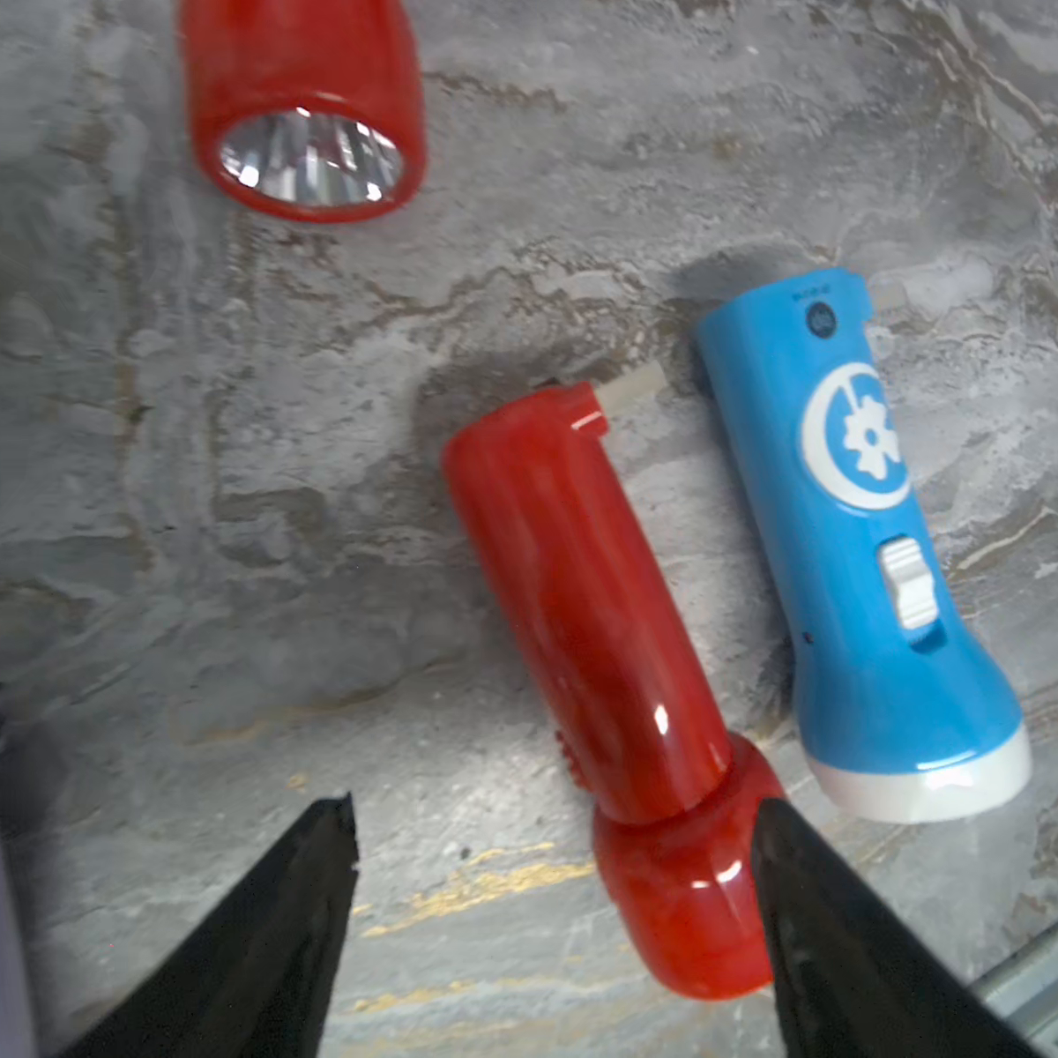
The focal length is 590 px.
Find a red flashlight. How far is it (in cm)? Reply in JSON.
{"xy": [303, 71], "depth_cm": 10.5}
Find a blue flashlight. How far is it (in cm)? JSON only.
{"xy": [909, 718], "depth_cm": 12.6}
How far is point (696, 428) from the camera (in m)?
0.161
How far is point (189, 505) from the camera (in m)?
0.140
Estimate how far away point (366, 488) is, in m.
0.146
